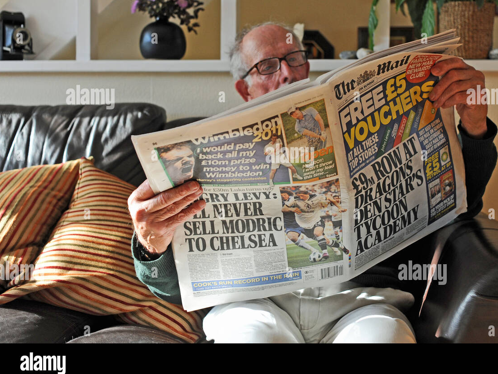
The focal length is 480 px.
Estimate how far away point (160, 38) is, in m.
1.68
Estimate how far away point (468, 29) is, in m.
1.52
